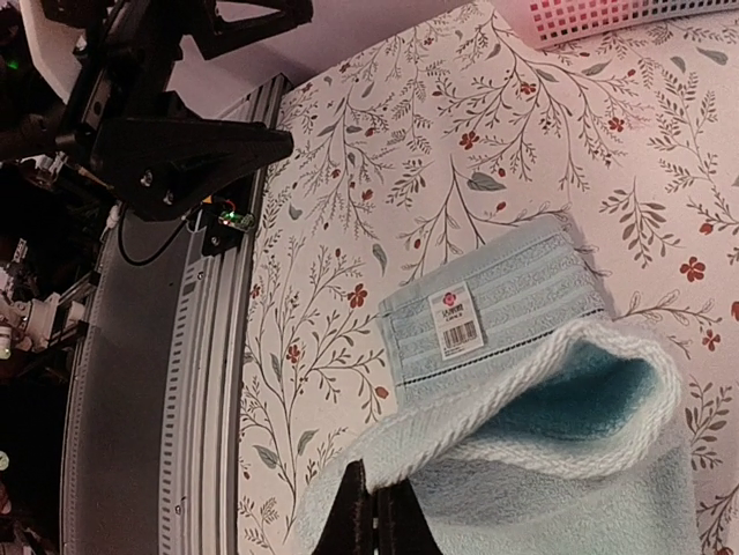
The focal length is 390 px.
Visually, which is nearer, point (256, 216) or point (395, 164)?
point (395, 164)

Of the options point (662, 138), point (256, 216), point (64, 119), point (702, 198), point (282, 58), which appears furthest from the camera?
point (282, 58)

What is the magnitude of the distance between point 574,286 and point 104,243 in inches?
36.69

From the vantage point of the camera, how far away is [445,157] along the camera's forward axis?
0.326 m

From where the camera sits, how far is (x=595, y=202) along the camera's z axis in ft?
0.788

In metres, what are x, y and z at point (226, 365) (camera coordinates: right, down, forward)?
(-0.146, 0.092, 0.373)

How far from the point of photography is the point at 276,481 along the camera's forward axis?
0.291m

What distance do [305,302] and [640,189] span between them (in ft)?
0.940

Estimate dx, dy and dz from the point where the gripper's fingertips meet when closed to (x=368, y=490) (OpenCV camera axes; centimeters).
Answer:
(-0.2, -0.5, -1.6)

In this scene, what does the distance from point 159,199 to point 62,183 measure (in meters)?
3.401

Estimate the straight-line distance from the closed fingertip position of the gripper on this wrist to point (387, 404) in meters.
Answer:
0.181

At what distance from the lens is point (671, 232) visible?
203 millimetres

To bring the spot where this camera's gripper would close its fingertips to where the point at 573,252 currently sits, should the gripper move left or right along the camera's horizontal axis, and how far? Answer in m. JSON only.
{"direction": "right", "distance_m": 0.124}

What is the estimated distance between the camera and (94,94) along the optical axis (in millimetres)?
129

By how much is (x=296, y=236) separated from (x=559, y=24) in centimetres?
32.3

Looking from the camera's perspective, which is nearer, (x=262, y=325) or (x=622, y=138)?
(x=622, y=138)

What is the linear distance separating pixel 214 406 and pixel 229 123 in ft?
1.025

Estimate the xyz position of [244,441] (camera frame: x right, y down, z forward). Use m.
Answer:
(-0.116, 0.152, 0.326)

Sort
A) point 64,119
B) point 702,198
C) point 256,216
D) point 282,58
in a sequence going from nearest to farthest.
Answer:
point 64,119
point 702,198
point 256,216
point 282,58

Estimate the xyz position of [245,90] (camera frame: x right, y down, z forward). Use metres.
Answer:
(-0.219, -0.319, 0.611)

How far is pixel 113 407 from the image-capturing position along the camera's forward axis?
483 millimetres

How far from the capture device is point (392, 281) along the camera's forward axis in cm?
30.7

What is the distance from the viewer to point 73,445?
21.22 inches

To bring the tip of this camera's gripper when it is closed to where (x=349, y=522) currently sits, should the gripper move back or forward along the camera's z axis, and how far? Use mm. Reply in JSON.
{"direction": "back", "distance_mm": 28}

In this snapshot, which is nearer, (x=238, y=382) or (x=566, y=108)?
(x=566, y=108)

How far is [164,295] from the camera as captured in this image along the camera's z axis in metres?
0.498

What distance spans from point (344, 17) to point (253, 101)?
0.665 feet
